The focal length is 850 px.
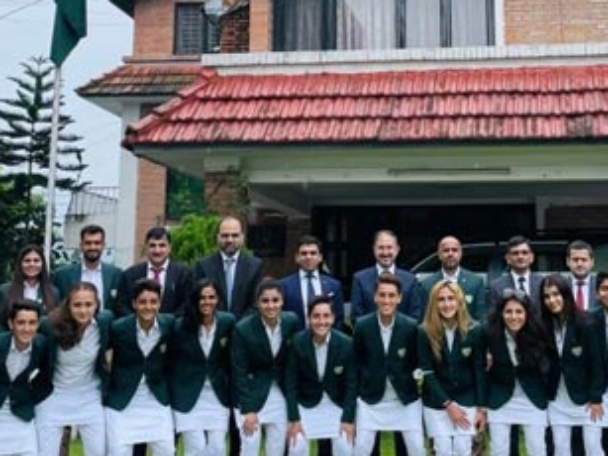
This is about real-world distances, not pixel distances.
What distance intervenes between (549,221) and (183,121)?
19.4 ft

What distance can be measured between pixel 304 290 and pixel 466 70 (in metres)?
4.41

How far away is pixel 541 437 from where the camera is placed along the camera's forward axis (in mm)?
6165

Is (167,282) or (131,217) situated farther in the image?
(131,217)

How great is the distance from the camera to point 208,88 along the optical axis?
1050 centimetres

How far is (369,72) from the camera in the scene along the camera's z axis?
10.7 metres

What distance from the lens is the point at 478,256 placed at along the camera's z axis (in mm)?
9739

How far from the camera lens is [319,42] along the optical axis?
11516 millimetres

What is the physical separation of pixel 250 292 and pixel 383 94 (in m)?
3.58

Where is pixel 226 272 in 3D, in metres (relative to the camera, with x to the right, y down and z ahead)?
(-0.65, 0.38, 7.41)

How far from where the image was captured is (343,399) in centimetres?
640

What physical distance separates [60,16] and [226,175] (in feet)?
9.92

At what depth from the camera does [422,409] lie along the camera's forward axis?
6411mm

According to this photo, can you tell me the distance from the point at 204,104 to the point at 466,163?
313 cm

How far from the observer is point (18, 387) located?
6062mm

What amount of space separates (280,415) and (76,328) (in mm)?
1597

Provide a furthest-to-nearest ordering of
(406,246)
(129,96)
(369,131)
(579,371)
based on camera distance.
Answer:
(129,96) → (406,246) → (369,131) → (579,371)

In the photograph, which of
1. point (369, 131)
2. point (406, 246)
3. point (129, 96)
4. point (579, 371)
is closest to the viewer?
point (579, 371)

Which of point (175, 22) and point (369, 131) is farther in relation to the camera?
point (175, 22)

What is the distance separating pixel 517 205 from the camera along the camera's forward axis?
40.9 ft

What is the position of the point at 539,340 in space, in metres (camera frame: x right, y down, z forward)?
(1.73, 0.82, 6.10)

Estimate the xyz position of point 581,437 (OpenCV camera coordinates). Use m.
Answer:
(2.31, 1.75, 6.95)

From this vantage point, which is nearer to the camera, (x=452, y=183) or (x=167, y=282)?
(x=167, y=282)
